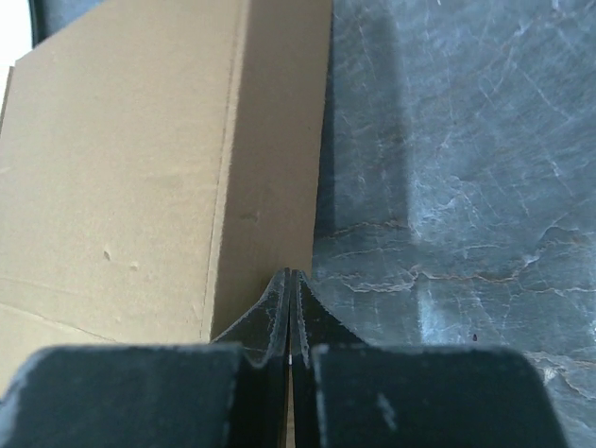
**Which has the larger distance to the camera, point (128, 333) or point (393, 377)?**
Point (128, 333).

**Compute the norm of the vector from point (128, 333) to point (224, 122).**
Approx. 9.3cm.

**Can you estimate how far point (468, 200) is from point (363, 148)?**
Approx. 5.7cm.

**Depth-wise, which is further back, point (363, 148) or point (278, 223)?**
Point (363, 148).

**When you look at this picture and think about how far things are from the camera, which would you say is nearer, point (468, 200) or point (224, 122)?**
Point (224, 122).

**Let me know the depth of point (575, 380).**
Approx. 13.9cm.

